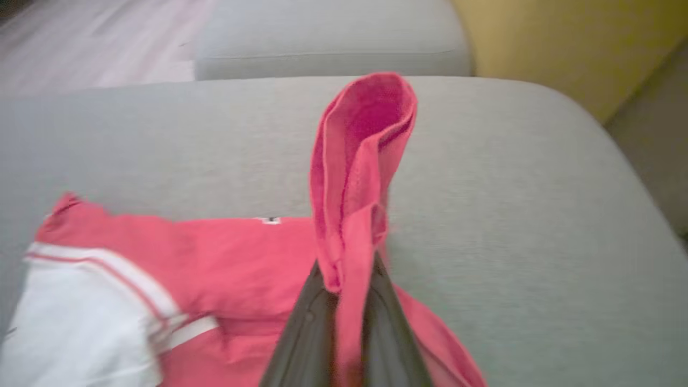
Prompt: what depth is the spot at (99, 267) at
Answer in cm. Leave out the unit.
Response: 19

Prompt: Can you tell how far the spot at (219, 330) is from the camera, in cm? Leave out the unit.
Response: 18

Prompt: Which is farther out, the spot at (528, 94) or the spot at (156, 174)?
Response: spot at (528, 94)

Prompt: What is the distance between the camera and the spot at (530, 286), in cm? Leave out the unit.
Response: 20

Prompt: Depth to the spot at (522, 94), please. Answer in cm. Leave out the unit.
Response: 35

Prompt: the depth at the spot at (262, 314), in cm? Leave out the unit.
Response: 18

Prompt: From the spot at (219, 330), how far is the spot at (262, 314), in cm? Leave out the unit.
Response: 3

